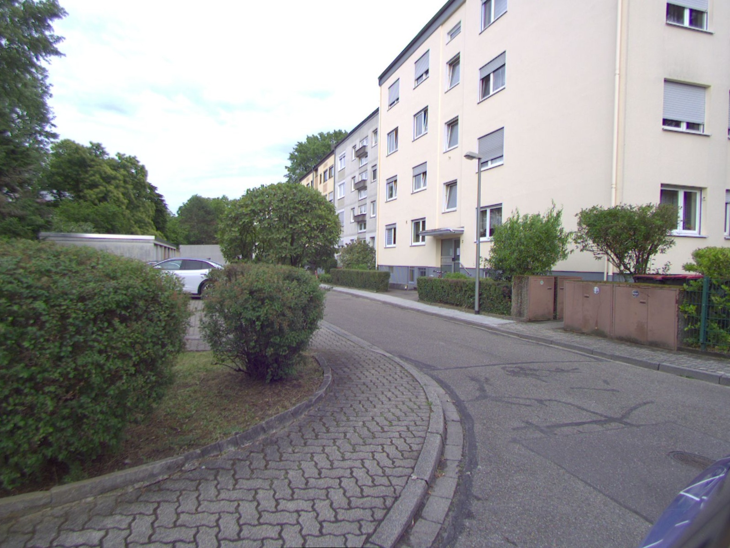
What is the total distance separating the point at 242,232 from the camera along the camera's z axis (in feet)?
22.6

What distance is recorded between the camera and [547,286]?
1182cm

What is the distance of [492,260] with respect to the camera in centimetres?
1330

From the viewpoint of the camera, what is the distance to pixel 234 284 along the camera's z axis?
467 cm

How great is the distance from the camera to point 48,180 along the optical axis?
146 feet

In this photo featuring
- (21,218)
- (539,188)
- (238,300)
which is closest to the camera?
(238,300)

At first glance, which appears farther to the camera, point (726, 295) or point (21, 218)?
point (21, 218)

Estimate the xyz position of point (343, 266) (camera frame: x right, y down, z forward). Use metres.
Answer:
(-1.46, -0.53, 30.50)

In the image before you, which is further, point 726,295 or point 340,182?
point 340,182

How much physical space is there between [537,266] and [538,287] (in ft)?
3.02

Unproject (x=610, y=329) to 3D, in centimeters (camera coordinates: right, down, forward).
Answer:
(485, 105, 943)

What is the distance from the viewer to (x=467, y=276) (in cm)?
1664

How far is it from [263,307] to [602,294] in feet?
25.7

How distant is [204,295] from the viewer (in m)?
4.50

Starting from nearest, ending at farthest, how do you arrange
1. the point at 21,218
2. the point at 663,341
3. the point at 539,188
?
the point at 663,341
the point at 539,188
the point at 21,218

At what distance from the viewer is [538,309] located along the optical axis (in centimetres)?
1177

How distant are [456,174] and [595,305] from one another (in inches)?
473

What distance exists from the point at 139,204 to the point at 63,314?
182 feet

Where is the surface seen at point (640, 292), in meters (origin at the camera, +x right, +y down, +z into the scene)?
(5.08, 0.34, 8.80)

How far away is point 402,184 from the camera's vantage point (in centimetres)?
2615

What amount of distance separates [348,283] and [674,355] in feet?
62.8

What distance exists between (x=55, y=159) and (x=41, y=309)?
53.4 metres

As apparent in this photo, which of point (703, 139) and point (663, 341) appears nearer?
point (663, 341)
